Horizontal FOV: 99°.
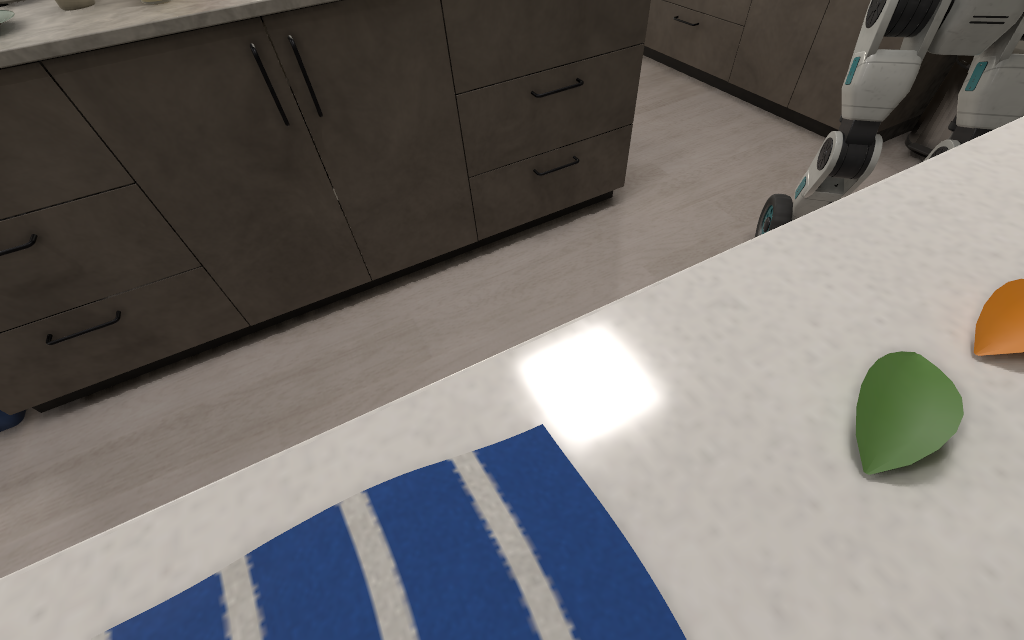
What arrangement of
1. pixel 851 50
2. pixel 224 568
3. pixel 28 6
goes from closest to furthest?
1. pixel 224 568
2. pixel 28 6
3. pixel 851 50

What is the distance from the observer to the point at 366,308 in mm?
1536

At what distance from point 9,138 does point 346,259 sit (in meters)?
0.727

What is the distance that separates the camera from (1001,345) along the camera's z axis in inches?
8.37

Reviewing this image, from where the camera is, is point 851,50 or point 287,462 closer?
point 287,462

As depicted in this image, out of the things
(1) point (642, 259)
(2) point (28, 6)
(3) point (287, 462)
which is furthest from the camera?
(1) point (642, 259)

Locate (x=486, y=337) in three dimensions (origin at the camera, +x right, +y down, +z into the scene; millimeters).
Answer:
(-82, 56, 1416)

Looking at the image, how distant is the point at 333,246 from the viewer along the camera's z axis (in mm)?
1353

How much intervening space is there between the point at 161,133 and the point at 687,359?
122.6 centimetres

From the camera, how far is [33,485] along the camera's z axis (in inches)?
46.58

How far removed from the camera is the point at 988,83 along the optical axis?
1.014 meters

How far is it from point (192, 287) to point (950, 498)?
59.64 inches

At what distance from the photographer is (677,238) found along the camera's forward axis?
1.671 m

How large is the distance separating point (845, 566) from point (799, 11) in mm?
2521

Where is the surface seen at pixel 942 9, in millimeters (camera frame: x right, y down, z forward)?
(955, -689, 977)

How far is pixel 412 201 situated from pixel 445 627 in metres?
1.341

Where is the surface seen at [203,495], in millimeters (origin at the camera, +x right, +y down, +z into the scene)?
(-137, 78, 196)

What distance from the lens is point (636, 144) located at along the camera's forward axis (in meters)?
2.145

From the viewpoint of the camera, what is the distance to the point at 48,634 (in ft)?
0.541

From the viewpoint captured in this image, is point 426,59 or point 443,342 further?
point 443,342

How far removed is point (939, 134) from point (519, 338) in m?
1.997

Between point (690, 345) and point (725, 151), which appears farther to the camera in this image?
point (725, 151)

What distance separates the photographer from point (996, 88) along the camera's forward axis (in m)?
1.009
